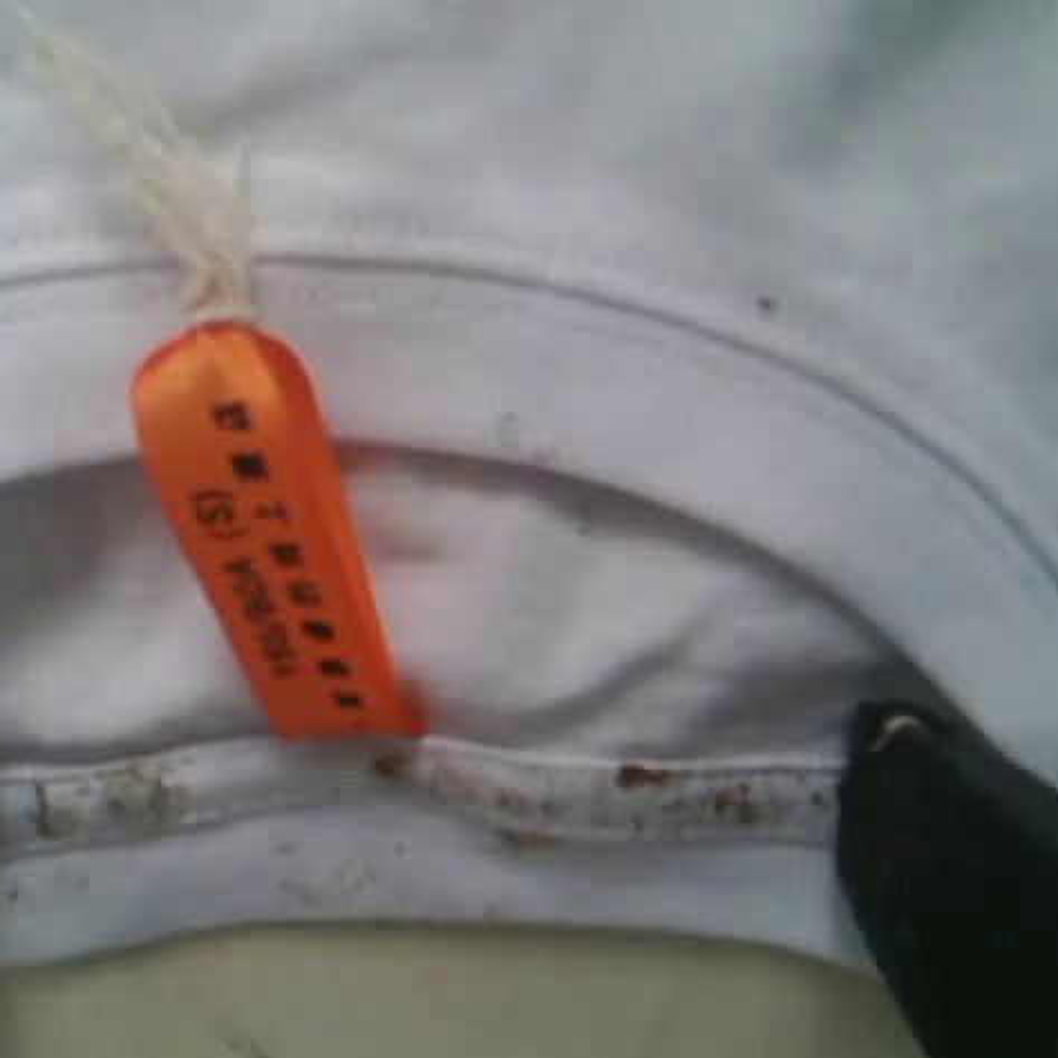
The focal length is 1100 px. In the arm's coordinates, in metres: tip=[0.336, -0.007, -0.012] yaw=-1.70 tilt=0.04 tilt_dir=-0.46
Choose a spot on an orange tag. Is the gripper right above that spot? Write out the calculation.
Orange tag: pixel (240, 459)
Going straight down, the gripper lands at: (422, 780)
Offset right in the picture ≈ -0.015 m
Offset up in the picture ≈ 0.041 m
Picture right, in the arm's axes = (cos(yaw), sin(yaw)) = (cos(-1.70), sin(-1.70)) = (-0.129, -0.992)
Picture up, in the arm's axes = (-sin(yaw), cos(yaw)) = (0.992, -0.129)
Move = offset right × picture right + offset up × picture up = -0.015 × (-0.129, -0.992) + 0.041 × (0.992, -0.129) = (0.043, 0.010) m
New position = tip + move = (0.336, -0.007) + (0.043, 0.010) = (0.379, 0.003) m
Distance to move = √(0.043² + 0.010²) = 0.044 m
Lined up (within 0.02 m)? 0.044 ≥ 0.02, so no
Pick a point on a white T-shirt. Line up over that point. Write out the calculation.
White T-shirt: pixel (707, 318)
Going straight down, the gripper lands at: (422, 780)
Offset right in the picture ≈ 0.028 m
Offset up in the picture ≈ 0.050 m
Picture right, in the arm's axes = (cos(yaw), sin(yaw)) = (cos(-1.70), sin(-1.70)) = (-0.129, -0.992)
Picture up, in the arm's axes = (-sin(yaw), cos(yaw)) = (0.992, -0.129)
Move = offset right × picture right + offset up × picture up = 0.028 × (-0.129, -0.992) + 0.050 × (0.992, -0.129) = (0.046, -0.034) m
New position = tip + move = (0.336, -0.007) + (0.046, -0.034) = (0.382, -0.041) m
Distance to move = √(0.046² + (-0.034)²) = 0.057 m
Lined up before moving (within 0.02 m)? 0.057 ≥ 0.02, so no
